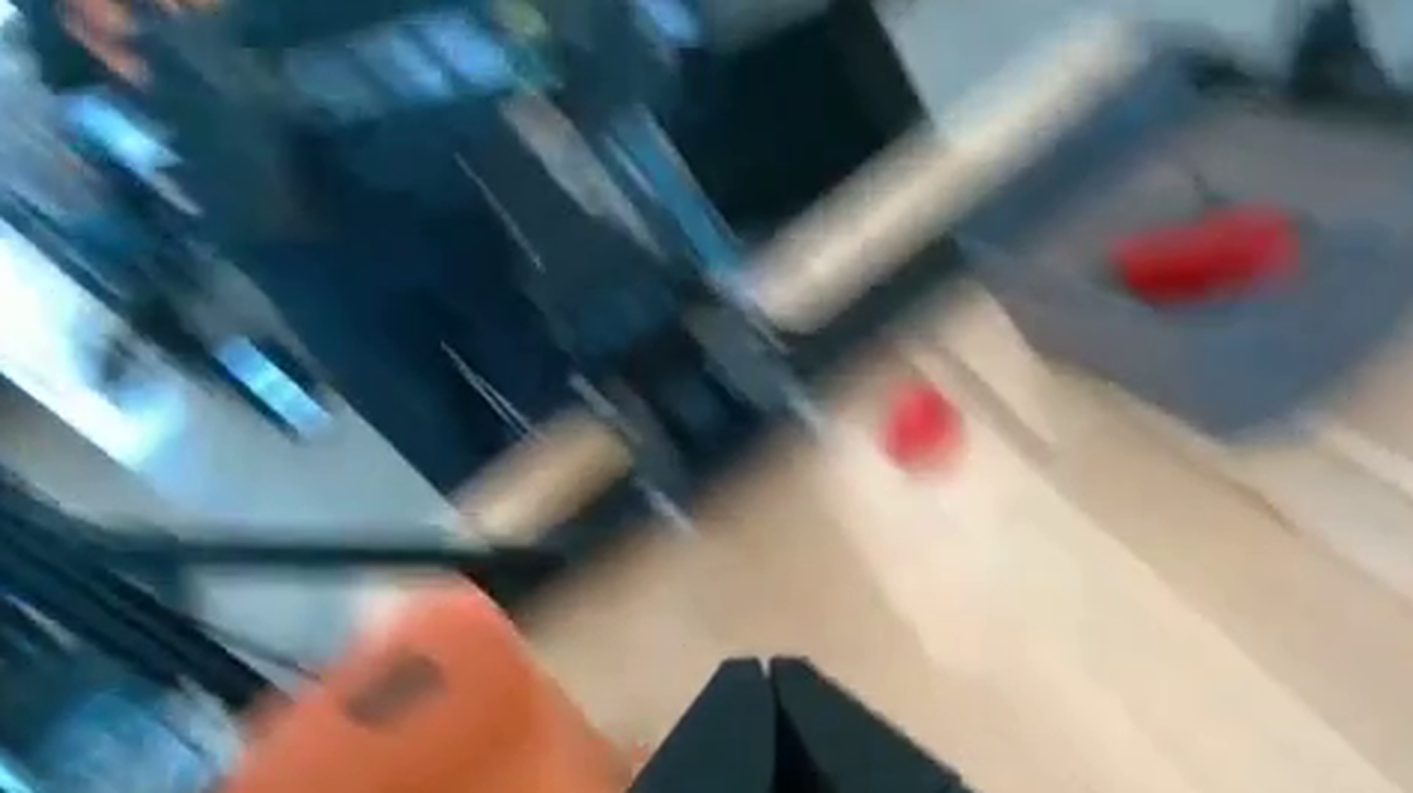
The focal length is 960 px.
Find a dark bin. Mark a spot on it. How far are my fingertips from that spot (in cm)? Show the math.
Where the fingertips would meet: pixel (768, 694), depth ≈ 10.9 cm
Dark bin: pixel (1187, 147), depth ≈ 50.9 cm
Ahead = object depth − fingertip depth = 50.9 − 10.9 = 40.0 cm
Right of the fingertips ≈ 26.4 cm
Down from the fingertips ≈ -22.3 cm
Distance = √(ahead² + right² + down²) = √(40.0² + 26.4² + (-22.3)²) = 52.9 cm
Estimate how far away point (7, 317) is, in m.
4.092
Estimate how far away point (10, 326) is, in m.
4.110
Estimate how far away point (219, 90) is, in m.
0.281
